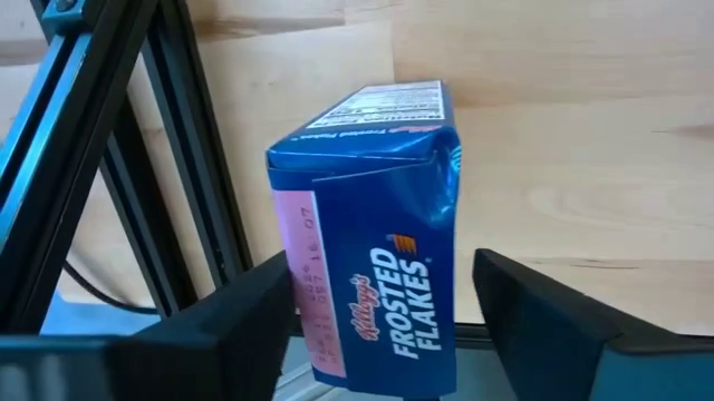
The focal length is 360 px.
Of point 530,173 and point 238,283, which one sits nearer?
point 238,283

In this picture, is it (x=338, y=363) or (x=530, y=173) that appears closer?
(x=338, y=363)

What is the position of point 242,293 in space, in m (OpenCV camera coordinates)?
(-0.023, 0.018, 0.073)

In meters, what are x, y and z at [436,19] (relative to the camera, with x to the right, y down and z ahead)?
(0.036, -0.087, 0.169)

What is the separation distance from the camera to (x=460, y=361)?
0.263m

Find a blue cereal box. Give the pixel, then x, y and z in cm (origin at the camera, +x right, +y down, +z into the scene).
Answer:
(374,227), at (0.3, 0.5, 7.7)

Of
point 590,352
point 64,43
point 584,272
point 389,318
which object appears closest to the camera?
point 590,352

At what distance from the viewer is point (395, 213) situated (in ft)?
0.246

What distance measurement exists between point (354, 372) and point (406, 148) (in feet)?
0.215

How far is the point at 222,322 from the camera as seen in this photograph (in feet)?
0.200

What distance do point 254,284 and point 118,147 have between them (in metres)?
0.182

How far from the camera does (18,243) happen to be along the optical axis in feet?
0.345

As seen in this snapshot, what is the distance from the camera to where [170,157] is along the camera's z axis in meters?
0.218

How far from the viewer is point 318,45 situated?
0.183m

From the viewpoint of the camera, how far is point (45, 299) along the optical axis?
109mm

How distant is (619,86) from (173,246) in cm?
27.6

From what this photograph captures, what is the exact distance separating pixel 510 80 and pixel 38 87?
0.630 feet

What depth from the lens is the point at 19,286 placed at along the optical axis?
105mm
